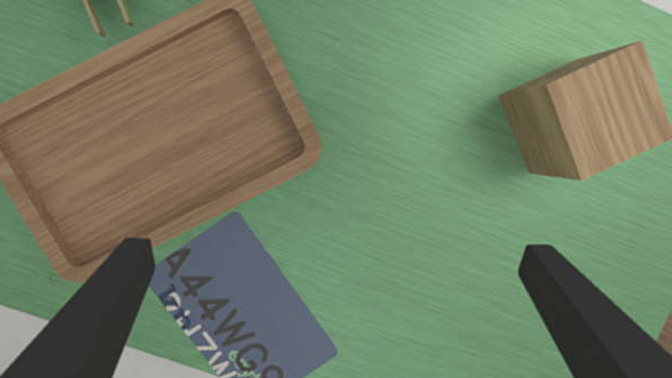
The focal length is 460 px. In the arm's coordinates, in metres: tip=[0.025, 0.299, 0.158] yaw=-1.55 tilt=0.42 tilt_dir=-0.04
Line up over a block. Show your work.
Block: at (588, 114)
Spot straight below the gripper: (316, 202)
Offset right in the picture ≈ 0.101 m
Offset up in the picture ≈ 0.041 m
Picture right, in the arm's axes = (cos(yaw), sin(yaw)) = (cos(-1.55), sin(-1.55)) = (0.021, -1.000)
Picture up, in the arm's axes = (-sin(yaw), cos(yaw)) = (1.000, 0.021)
Move = offset right · picture right + offset up · picture up = 0.101 · (0.021, -1.000) + 0.041 · (1.000, 0.021) = (0.043, -0.100) m
Target = tip + move = (0.025, 0.299) + (0.043, -0.100) = (0.068, 0.199) m
Distance to move = √(0.043² + (-0.100)²) = 0.109 m
Already lined up (within 0.02 m)? 0.109 ≥ 0.02, so no
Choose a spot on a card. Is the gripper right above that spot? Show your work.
Card: at (241, 311)
Spot straight below the gripper: (316, 202)
Offset right in the picture ≈ -0.034 m
Offset up in the picture ≈ -0.052 m
Picture right, in the arm's axes = (cos(yaw), sin(yaw)) = (cos(-1.55), sin(-1.55)) = (0.021, -1.000)
Picture up, in the arm's axes = (-sin(yaw), cos(yaw)) = (1.000, 0.021)
Move = offset right · picture right + offset up · picture up = -0.034 · (0.021, -1.000) + (-0.052) · (1.000, 0.021) = (-0.053, 0.033) m
Target = tip + move = (0.025, 0.299) + (-0.053, 0.033) = (-0.028, 0.332) m
Distance to move = √((-0.053)² + 0.033²) = 0.062 m
Lined up (within 0.02 m)? 0.062 ≥ 0.02, so no
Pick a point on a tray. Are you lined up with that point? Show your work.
Tray: at (151, 136)
Spot straight below the gripper: (316, 202)
Offset right in the picture ≈ -0.073 m
Offset up in the picture ≈ 0.029 m
Picture right, in the arm's axes = (cos(yaw), sin(yaw)) = (cos(-1.55), sin(-1.55)) = (0.021, -1.000)
Picture up, in the arm's axes = (-sin(yaw), cos(yaw)) = (1.000, 0.021)
Move = offset right · picture right + offset up · picture up = -0.073 · (0.021, -1.000) + 0.029 · (1.000, 0.021) = (0.027, 0.074) m
Target = tip + move = (0.025, 0.299) + (0.027, 0.074) = (0.052, 0.373) m
Distance to move = √(0.027² + 0.074²) = 0.079 m
Lined up (within 0.02 m)? 0.079 ≥ 0.02, so no
